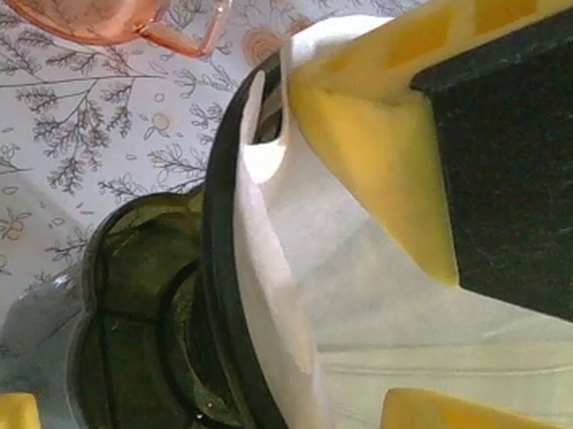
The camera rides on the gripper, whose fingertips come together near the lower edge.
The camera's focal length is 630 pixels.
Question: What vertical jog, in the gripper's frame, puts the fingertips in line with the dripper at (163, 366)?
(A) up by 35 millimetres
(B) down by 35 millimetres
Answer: B

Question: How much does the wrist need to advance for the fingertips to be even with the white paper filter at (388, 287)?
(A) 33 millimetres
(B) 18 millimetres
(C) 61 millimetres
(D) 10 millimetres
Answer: C

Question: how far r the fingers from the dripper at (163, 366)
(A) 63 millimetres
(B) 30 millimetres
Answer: A

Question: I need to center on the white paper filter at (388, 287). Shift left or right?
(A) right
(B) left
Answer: A

